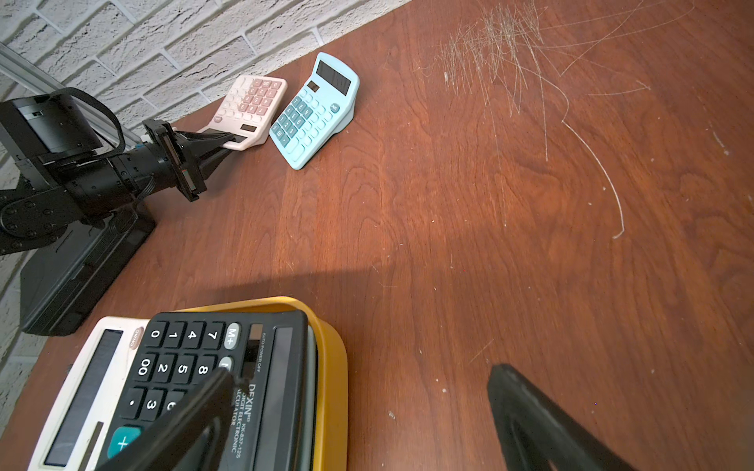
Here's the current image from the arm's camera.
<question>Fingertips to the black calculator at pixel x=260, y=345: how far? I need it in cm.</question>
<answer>Around 11.9 cm to the black calculator at pixel x=260, y=345.</answer>
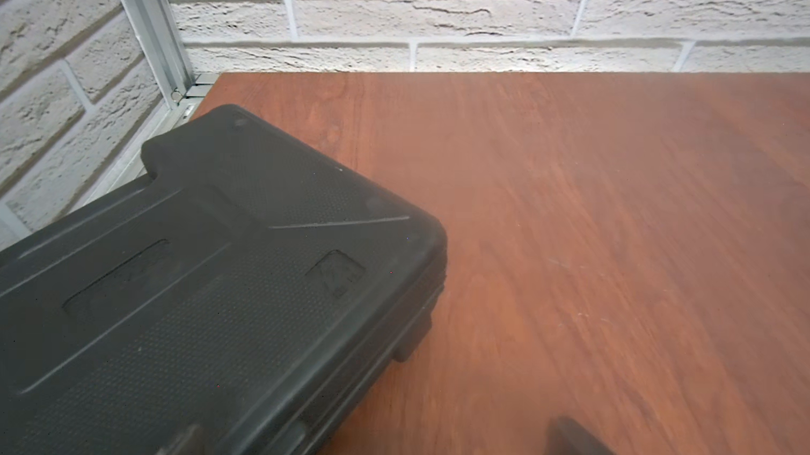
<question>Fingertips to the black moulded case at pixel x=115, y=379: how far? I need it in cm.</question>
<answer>Around 9.8 cm to the black moulded case at pixel x=115, y=379.</answer>
